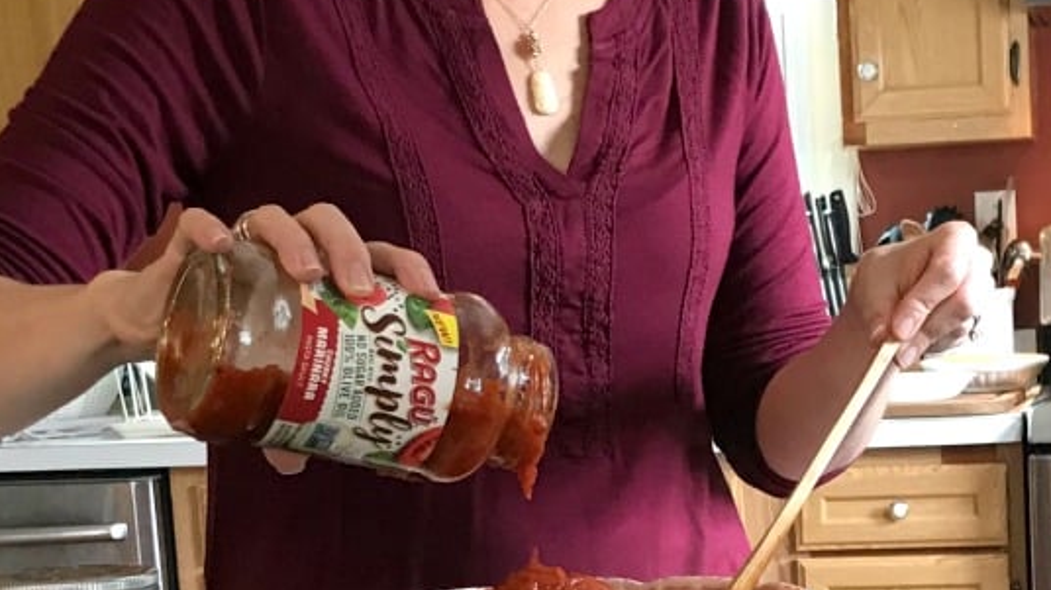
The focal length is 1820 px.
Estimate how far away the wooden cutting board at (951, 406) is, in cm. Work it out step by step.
Edge pixels: (886, 410), (1032, 399)
Actual size ≈ 20.7 cm
Size in pixels = √((1032 - 886)² + (410 - 399)²) = 146 px
Distance from the camera = focal length · actual size / size in pixels = 1820 · 20.7 / 146 = 258.0 cm
